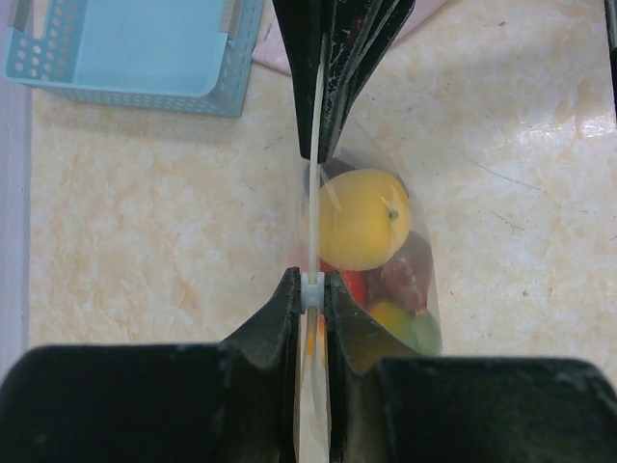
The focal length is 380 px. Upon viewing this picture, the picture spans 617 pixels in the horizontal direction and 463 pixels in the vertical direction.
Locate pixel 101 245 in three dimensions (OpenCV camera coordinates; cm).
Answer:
(-27.4, 1.7, 48.5)

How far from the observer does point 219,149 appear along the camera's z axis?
1.461 ft

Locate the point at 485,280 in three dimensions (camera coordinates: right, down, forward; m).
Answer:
(0.164, 0.046, 0.357)

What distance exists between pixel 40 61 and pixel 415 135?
0.471 m

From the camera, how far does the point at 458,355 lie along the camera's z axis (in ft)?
0.110

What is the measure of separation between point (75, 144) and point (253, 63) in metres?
0.274

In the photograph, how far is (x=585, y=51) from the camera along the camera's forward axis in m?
0.345

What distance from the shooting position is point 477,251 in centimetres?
36.1

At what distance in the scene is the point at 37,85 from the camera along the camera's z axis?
0.428m

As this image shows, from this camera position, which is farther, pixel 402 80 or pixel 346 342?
pixel 402 80

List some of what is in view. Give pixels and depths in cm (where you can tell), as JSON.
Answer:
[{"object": "zipper", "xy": [313, 193]}, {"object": "bag", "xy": [410, 289]}, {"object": "yellow fruit", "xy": [363, 218], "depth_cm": 21.0}]

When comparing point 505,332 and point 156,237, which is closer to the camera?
point 505,332

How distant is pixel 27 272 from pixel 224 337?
31.7cm

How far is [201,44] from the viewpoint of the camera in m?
0.457

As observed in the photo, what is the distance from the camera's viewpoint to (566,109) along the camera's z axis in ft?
1.136

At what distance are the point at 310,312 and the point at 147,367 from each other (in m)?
0.103

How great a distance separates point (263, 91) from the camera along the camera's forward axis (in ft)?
1.424

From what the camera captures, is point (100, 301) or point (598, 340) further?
point (100, 301)
